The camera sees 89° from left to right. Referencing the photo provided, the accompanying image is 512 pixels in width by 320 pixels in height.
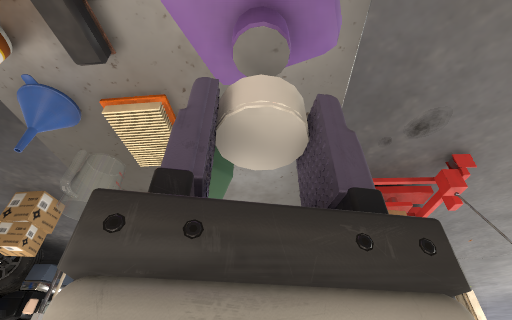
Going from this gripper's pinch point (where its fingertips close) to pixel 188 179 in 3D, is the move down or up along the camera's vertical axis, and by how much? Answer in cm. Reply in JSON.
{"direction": "down", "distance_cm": 2.7}

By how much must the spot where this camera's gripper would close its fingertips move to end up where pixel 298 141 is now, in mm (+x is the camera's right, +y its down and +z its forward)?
(16, 12, -10)

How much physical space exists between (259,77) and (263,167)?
0.147 ft

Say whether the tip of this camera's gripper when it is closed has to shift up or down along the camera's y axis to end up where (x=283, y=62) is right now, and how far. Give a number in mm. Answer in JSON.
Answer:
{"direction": "up", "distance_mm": 35}

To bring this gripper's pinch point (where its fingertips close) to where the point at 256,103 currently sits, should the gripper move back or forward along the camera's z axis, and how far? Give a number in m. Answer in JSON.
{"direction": "back", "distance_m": 0.024}

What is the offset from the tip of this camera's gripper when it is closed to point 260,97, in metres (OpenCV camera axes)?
(-0.001, -0.004, -0.023)

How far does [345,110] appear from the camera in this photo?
1702mm

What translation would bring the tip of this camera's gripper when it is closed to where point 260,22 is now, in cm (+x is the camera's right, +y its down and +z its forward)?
(-0.1, -5.0, 0.5)

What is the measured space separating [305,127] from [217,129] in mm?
38

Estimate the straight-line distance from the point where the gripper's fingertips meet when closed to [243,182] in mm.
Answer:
661

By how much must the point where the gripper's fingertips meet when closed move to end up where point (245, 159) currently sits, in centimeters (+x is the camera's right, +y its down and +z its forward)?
(-0.8, 2.1, 0.1)

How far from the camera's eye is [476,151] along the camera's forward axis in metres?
2.010

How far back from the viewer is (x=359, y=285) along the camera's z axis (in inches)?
2.37

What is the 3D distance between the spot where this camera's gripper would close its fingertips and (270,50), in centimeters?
4.2

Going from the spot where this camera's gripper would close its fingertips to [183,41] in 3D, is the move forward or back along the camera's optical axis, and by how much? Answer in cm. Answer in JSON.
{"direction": "forward", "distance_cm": 31.8}

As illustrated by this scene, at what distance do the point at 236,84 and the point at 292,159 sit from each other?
0.147 ft

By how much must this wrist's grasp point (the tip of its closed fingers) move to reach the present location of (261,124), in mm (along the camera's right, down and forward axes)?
(-1, 6, -18)

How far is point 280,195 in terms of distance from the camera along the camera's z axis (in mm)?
841

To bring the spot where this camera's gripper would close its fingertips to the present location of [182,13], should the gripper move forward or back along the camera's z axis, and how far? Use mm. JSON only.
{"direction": "forward", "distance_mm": 21}

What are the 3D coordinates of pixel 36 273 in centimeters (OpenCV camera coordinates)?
(-256.2, 132.5, 306.7)
